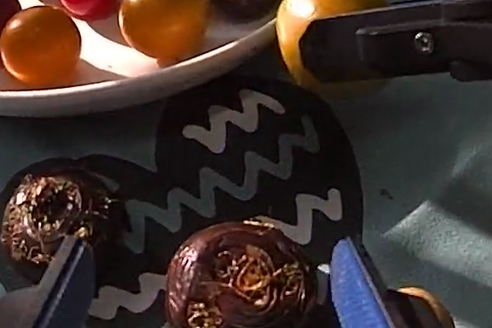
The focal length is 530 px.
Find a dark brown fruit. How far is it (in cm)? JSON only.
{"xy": [243, 292], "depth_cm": 14.2}
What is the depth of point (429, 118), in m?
0.22
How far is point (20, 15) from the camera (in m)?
0.21
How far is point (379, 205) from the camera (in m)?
0.19
